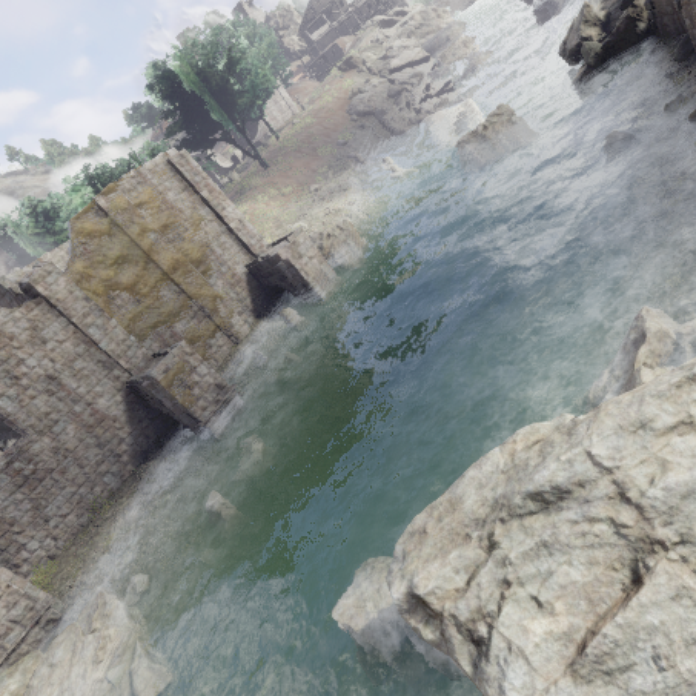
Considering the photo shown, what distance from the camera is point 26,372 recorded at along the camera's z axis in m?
21.0

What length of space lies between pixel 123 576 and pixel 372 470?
974 cm

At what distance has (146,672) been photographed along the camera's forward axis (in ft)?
45.2

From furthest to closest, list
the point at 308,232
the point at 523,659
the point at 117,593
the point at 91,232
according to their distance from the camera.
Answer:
1. the point at 308,232
2. the point at 91,232
3. the point at 117,593
4. the point at 523,659

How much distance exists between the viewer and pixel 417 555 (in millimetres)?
7649

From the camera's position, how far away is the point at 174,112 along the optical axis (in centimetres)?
4620

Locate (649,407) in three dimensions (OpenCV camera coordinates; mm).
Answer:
(4204, 832, 6464)

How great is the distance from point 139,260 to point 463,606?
22.6m

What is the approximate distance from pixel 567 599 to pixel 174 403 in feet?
60.8

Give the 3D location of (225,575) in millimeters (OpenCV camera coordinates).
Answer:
(-3630, 6865, 15509)

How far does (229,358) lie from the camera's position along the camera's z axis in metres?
26.6

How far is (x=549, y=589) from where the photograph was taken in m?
6.47

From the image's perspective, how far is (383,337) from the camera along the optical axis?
20881 millimetres

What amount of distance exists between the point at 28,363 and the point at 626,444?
2205 cm

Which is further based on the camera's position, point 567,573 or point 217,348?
point 217,348

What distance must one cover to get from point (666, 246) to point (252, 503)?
592 inches

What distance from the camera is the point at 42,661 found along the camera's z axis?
52.4ft

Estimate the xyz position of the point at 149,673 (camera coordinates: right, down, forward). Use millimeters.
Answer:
(-5109, 8529, 13705)

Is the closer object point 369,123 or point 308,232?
point 308,232

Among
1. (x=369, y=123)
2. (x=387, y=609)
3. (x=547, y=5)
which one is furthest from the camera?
(x=369, y=123)

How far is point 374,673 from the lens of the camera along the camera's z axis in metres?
9.96

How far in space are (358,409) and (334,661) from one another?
834cm

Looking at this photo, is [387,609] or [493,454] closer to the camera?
[493,454]
